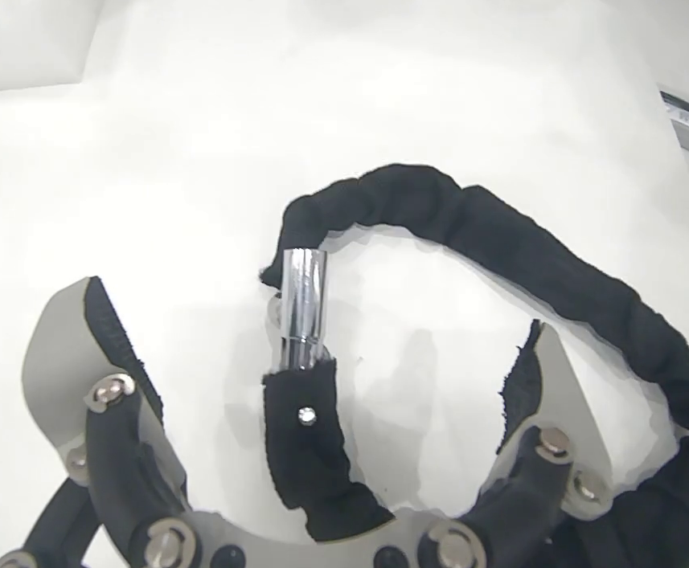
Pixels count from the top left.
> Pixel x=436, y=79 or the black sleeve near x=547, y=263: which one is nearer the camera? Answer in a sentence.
Of pixel x=436, y=79 and the black sleeve near x=547, y=263, the one in front from the camera's view is the black sleeve near x=547, y=263.
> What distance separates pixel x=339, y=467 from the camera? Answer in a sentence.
The distance from the camera to pixel x=339, y=467 comes out to 14.3 cm.
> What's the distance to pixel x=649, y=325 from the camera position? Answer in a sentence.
The distance between the lens and pixel x=649, y=325 is 17.2 cm.
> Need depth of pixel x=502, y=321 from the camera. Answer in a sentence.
By my estimate, pixel x=502, y=321 is 19.2 cm from the camera.
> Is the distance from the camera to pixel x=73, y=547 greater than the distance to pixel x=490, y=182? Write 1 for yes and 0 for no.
0
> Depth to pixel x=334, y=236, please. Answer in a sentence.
Pixel x=334, y=236 lies at roughly 20.5 cm from the camera.
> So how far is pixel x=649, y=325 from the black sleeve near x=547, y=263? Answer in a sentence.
Measured in 3D, the distance from pixel x=649, y=325 to the black sleeve near x=547, y=263 is 5.0 cm.
